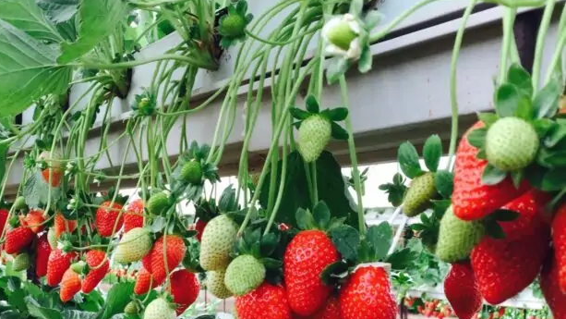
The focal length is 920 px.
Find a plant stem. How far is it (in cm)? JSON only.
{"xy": [354, 158], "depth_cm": 51.0}
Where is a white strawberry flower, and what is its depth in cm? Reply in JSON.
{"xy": [343, 37], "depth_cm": 41.2}
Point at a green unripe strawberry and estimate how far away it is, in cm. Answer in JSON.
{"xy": [457, 238], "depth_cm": 40.7}
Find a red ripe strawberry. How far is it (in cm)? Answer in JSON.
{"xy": [369, 312], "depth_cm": 49.4}
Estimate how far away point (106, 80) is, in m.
0.88
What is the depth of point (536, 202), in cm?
39.1
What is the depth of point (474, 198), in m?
0.38
